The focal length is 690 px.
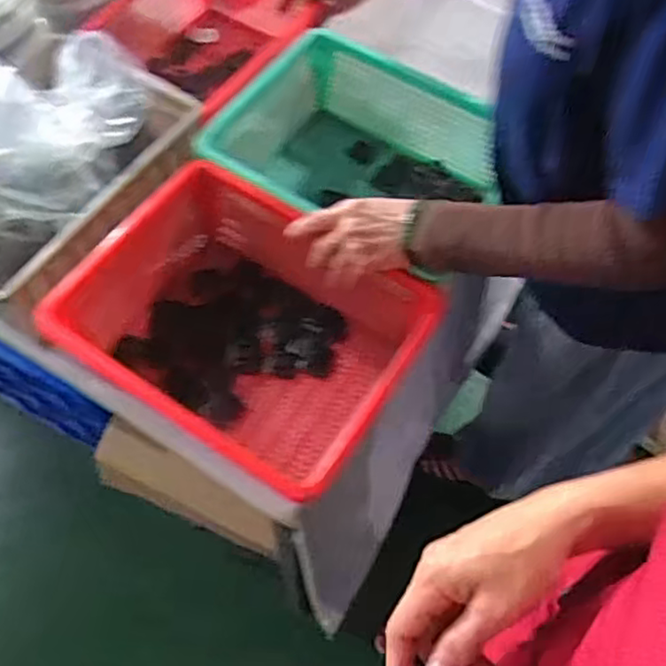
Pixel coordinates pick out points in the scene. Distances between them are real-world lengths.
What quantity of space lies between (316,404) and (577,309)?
0.295 meters

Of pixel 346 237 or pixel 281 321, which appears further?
pixel 281 321

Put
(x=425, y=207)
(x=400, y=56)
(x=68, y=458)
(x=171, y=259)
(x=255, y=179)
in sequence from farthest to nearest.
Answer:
(x=68, y=458), (x=400, y=56), (x=171, y=259), (x=255, y=179), (x=425, y=207)

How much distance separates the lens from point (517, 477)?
1.163 metres

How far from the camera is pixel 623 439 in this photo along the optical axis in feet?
3.221

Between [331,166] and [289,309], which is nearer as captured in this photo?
[289,309]

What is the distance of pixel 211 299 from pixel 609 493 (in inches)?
18.60

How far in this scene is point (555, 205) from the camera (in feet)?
1.818

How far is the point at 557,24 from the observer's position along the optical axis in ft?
1.633

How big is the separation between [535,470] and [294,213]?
0.646m

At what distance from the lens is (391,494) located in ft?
3.485

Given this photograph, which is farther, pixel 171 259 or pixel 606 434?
pixel 606 434

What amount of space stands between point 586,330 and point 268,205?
1.169 ft

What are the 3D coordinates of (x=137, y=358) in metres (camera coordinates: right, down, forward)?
(-0.195, 0.025, 0.685)

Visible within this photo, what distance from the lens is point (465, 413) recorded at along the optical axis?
4.708 feet

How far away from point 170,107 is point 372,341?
13.13 inches

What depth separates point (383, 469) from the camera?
3.470 ft

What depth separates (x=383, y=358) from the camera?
72.0cm

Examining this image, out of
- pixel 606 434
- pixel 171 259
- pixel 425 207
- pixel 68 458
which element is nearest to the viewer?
pixel 425 207

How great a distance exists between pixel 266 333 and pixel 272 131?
0.274 m

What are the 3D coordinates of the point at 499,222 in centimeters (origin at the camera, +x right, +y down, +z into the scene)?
(13.9, -9.1, 57.0)

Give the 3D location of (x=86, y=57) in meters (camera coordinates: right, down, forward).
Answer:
(-0.251, -0.280, 0.698)

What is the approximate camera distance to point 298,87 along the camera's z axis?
0.825 meters
